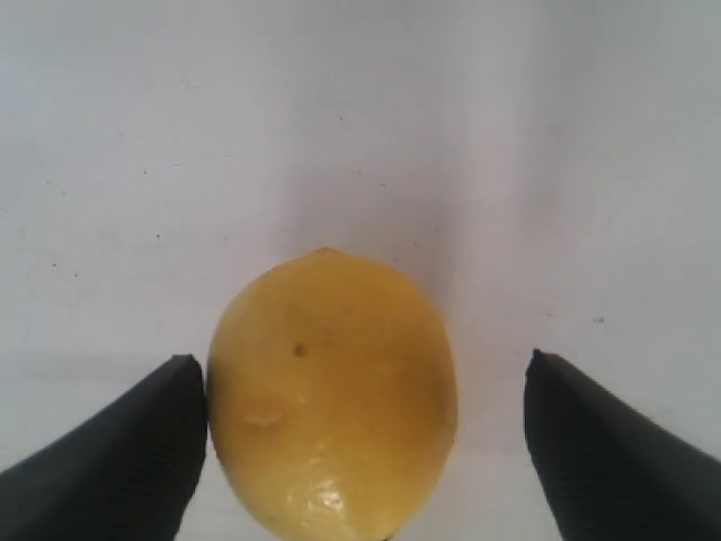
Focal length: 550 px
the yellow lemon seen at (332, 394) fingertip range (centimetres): 2.4
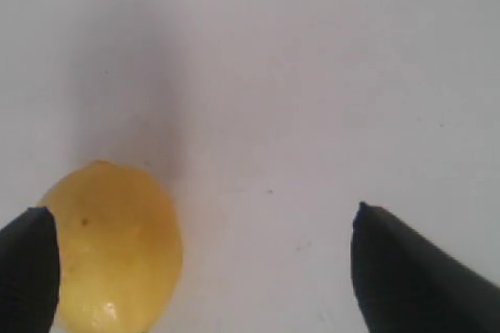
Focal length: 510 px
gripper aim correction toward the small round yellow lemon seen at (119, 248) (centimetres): left by 2.7, then down by 2.8
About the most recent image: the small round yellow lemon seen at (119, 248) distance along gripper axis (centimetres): 3.6
